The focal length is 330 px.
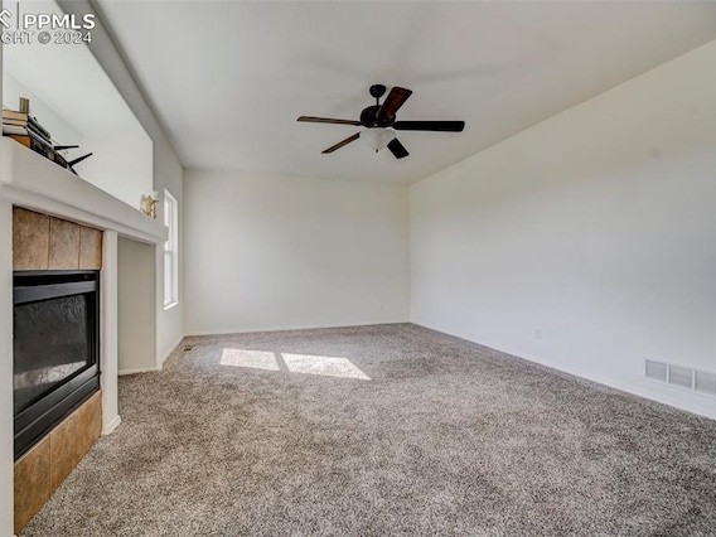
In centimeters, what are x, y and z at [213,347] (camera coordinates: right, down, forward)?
(-190, 103, 429)

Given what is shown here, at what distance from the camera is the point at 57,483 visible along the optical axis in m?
1.51

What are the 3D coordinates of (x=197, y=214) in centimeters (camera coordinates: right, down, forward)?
(-251, -83, 507)

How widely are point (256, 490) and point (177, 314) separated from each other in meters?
3.53

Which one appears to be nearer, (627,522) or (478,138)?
(627,522)

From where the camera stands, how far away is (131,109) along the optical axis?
101 inches

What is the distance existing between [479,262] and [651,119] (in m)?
2.29

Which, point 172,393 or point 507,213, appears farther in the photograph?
point 507,213

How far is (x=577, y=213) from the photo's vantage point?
3446 mm

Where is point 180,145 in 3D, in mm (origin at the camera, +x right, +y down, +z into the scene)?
(-2234, -1541, 4085)

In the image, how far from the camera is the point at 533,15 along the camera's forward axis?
7.02 feet

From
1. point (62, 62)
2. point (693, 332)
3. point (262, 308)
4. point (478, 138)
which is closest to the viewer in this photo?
point (62, 62)

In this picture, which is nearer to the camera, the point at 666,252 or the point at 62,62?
the point at 62,62

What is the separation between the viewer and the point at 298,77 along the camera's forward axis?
270 centimetres

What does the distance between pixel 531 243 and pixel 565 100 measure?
1.47 meters

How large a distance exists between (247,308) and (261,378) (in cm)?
247

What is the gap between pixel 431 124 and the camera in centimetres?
268

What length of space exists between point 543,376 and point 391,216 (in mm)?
3783

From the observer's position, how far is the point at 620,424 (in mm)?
2366

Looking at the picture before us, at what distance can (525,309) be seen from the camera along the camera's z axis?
158 inches

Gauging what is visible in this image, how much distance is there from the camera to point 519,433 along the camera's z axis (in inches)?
86.3

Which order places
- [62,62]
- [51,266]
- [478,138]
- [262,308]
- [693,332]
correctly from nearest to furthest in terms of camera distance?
[51,266] → [62,62] → [693,332] → [478,138] → [262,308]

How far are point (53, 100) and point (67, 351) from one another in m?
1.96
